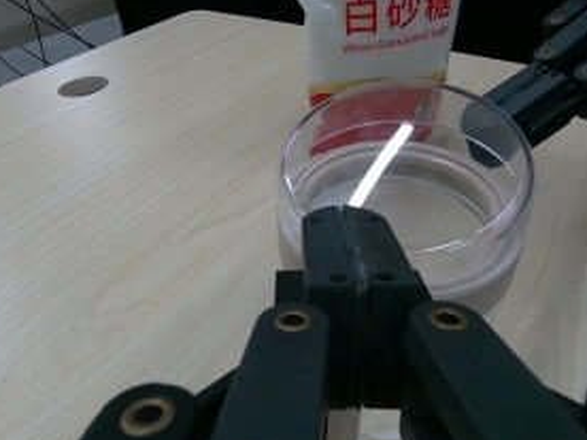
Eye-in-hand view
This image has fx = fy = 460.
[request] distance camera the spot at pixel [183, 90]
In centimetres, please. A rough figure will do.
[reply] Roughly 45 cm.
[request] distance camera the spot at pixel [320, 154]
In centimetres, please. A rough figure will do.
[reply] Roughly 16 cm.
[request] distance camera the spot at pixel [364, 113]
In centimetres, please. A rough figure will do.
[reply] Roughly 17 cm.
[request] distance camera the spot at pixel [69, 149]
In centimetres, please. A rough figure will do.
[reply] Roughly 38 cm.
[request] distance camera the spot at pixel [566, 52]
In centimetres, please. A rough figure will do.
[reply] Roughly 18 cm.
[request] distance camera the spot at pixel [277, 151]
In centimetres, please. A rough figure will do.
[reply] Roughly 36 cm.
